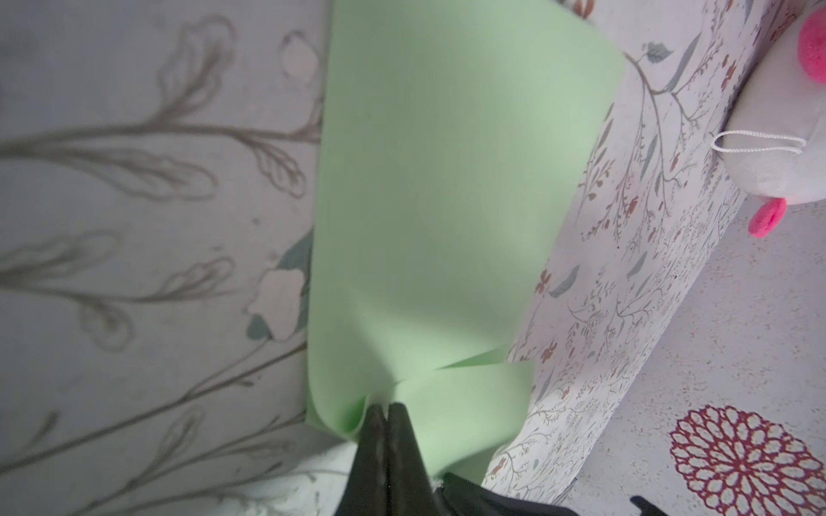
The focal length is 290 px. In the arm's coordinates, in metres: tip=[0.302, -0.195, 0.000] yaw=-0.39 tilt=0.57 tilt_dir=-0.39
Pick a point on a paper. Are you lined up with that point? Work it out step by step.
Paper: at (437, 308)
Going straight down, the gripper lands at: (379, 412)
Offset right in the picture ≈ 0.021 m
Offset up in the picture ≈ 0.033 m
Picture right, in the arm's axes = (cos(yaw), sin(yaw)) = (cos(-0.39), sin(-0.39)) = (0.925, -0.380)
Picture up, in the arm's axes = (-sin(yaw), cos(yaw)) = (0.380, 0.925)
Move = offset right * picture right + offset up * picture up = 0.021 * (0.925, -0.380) + 0.033 * (0.380, 0.925) = (0.032, 0.023) m
Goal = tip + move = (0.302, -0.195) + (0.032, 0.023) = (0.334, -0.172) m
Distance to move = sqrt(0.032^2 + 0.023^2) = 0.039 m
Lined up (within 0.02 m)? 0.039 >= 0.02, so no
